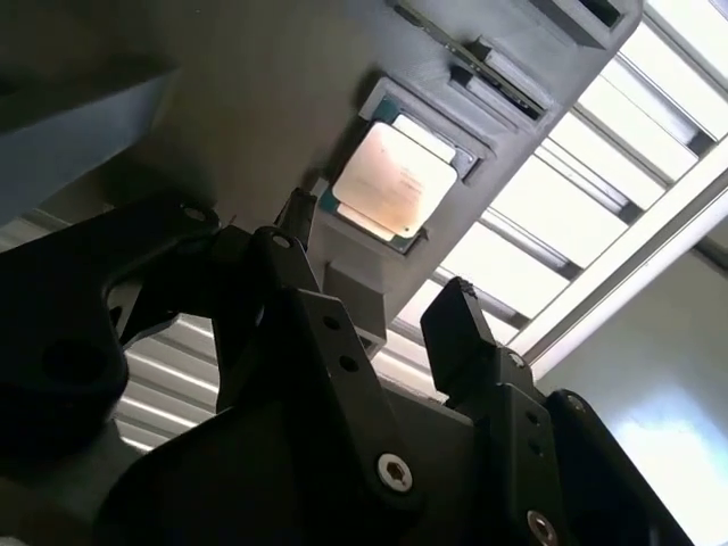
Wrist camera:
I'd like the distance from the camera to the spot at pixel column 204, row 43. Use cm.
17.2
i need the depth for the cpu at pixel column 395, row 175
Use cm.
18.6
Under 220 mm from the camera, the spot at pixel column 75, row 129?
Yes
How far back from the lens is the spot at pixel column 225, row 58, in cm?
17.5
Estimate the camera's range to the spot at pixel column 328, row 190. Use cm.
19.2
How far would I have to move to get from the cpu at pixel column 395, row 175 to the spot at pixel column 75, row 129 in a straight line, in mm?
112
